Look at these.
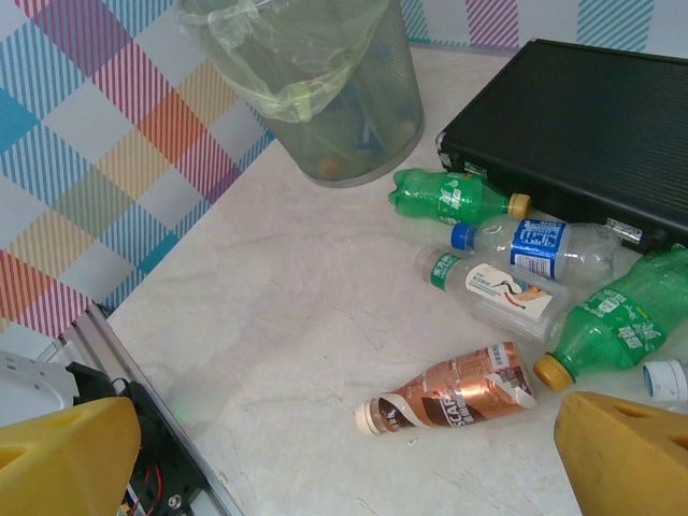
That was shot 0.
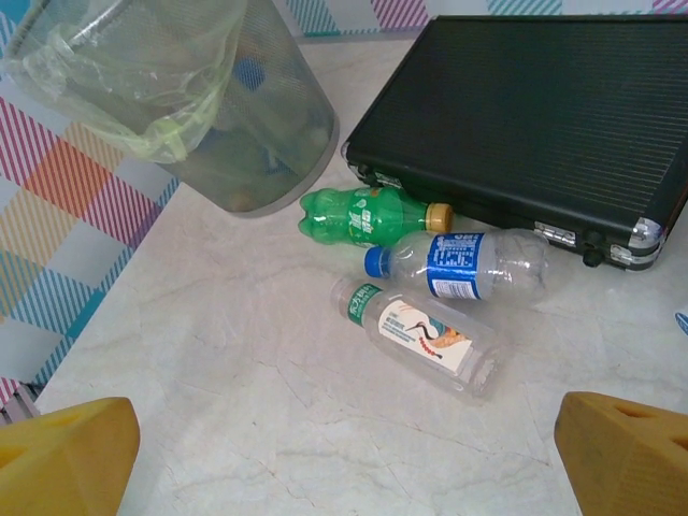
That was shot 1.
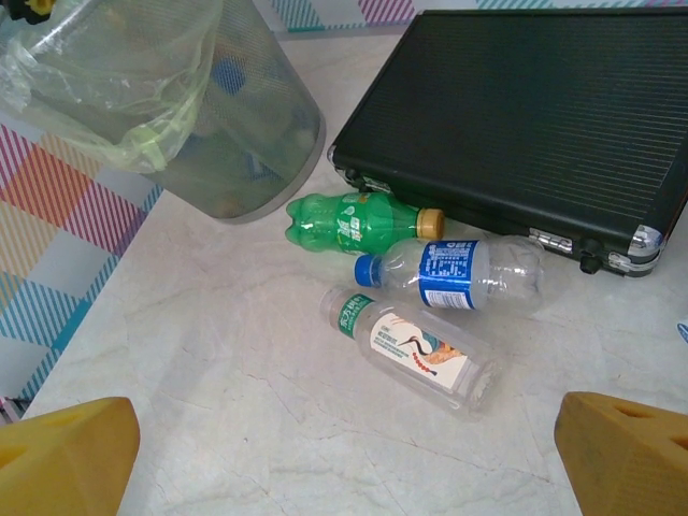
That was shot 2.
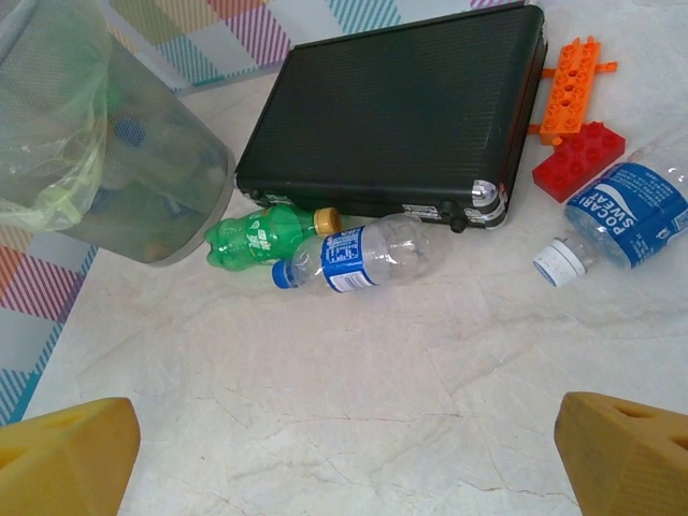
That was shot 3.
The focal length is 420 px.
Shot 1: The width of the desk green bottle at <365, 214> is 5.5 cm.
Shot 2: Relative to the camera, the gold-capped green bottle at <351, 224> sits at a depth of 39.1 cm.
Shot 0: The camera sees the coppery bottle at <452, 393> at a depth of 36.0 cm.
